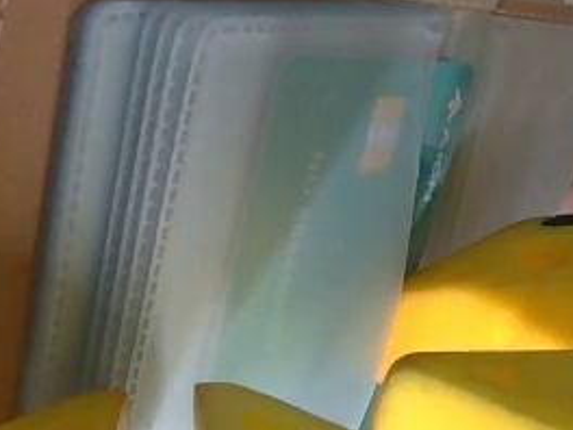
The z-distance from the camera to point (x=433, y=53) is 12.9 cm.
Seen from the camera, point (x=18, y=250) lies at a depth of 8.3 cm.
The segment joining point (x=100, y=35) and point (x=18, y=250) has a length of 2.3 cm.
In this image, the depth of point (x=83, y=92) is roughly 8.0 cm.
Of point (x=100, y=35) and point (x=561, y=255), the lower depth value goes to point (x=100, y=35).
In the comparison between point (x=519, y=64) and point (x=94, y=31), the closer to the camera is point (x=94, y=31).
The actual distance between point (x=561, y=255) and point (x=83, y=92) is close to 9.4 cm.
